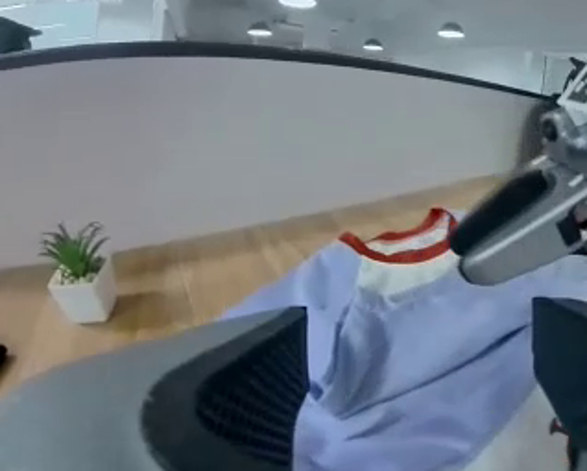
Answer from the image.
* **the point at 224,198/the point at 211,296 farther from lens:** the point at 224,198
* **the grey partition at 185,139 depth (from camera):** 14 inches
